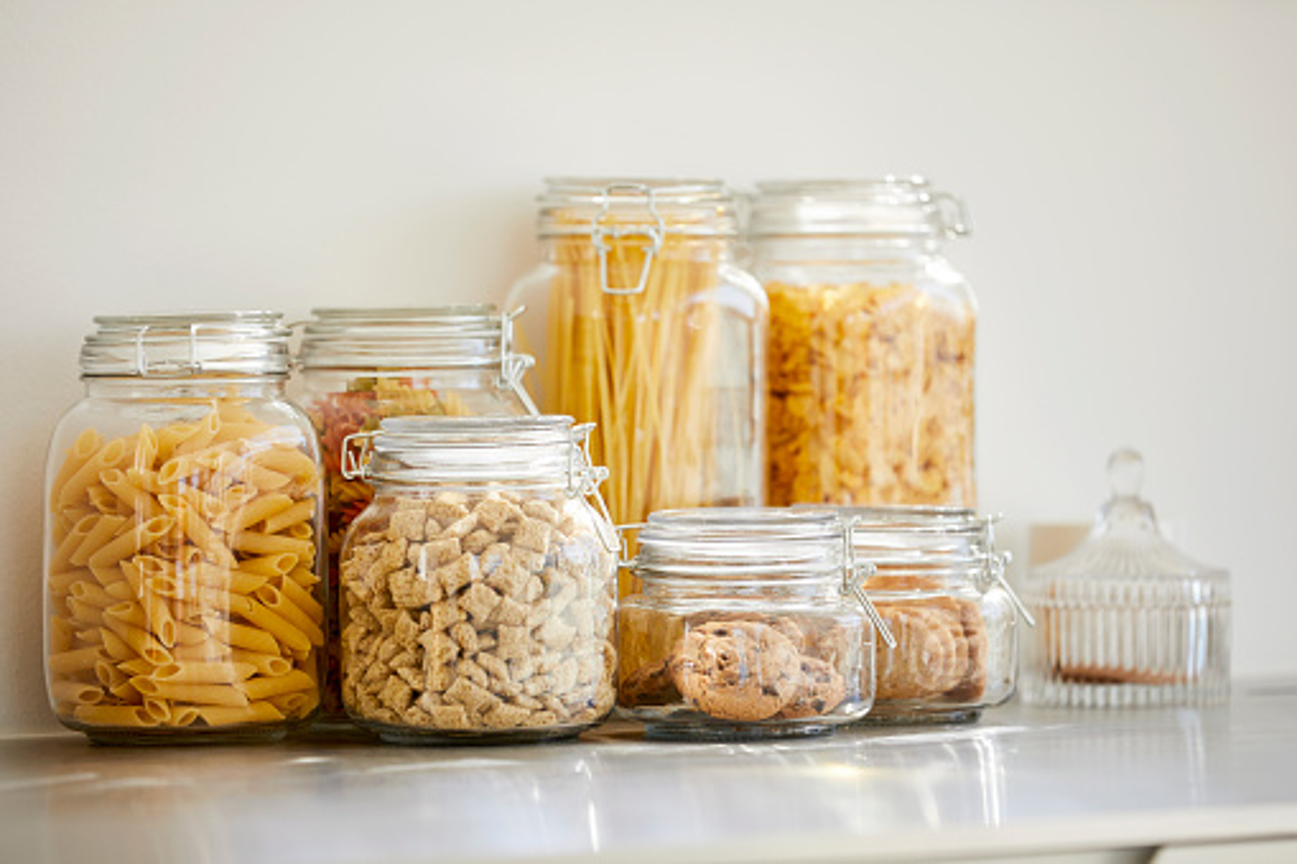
**Question:** When you look at this photo, can you tell me which of the two, the spot at pixel 1232,383 or the glass jar at 182,536, is positioned farther away from the camera that took it?
**Answer:** spot at pixel 1232,383

**Question:** Camera distance of the spot at pixel 783,653 in meters? Just the number.
**Answer:** 1.27

**Question:** Let me know whether the spot at pixel 528,388 is farther from the camera than 3 meters.
**Answer:** No.

**Question:** Guess how far the spot at pixel 928,477 is from the lens. Give it in meters. Just the number.
**Answer:** 1.43

